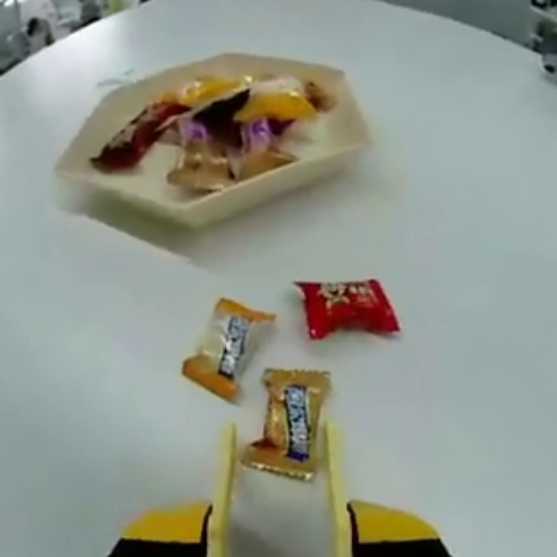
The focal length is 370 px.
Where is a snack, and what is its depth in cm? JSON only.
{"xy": [236, 326], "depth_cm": 15.9}
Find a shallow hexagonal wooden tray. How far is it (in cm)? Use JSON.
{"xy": [328, 142], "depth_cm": 23.1}
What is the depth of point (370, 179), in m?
0.219
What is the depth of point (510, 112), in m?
0.288
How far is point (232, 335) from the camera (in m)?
0.157
